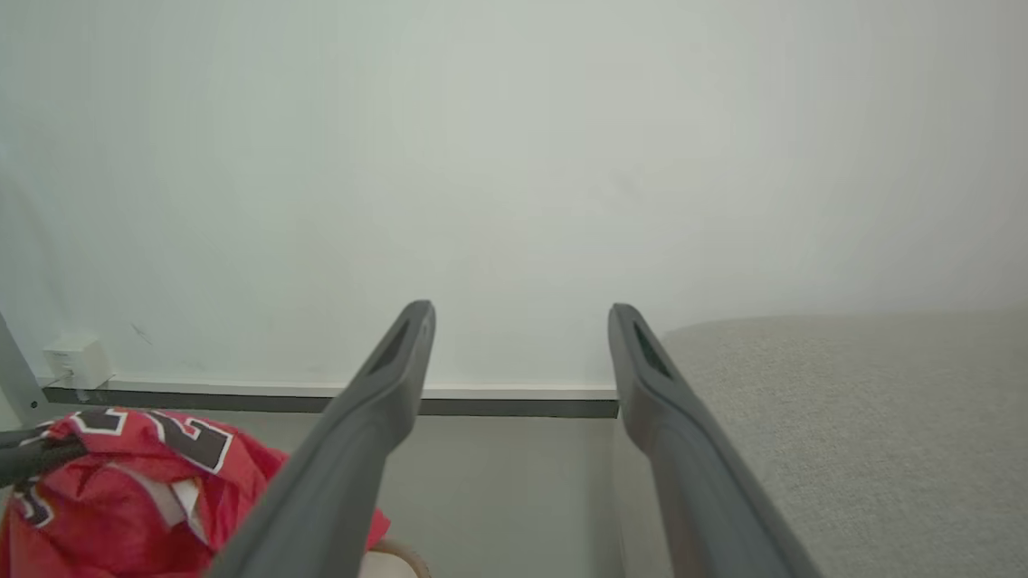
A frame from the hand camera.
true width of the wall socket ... 10.1 cm
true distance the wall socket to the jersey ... 86.6 cm
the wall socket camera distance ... 81.5 cm
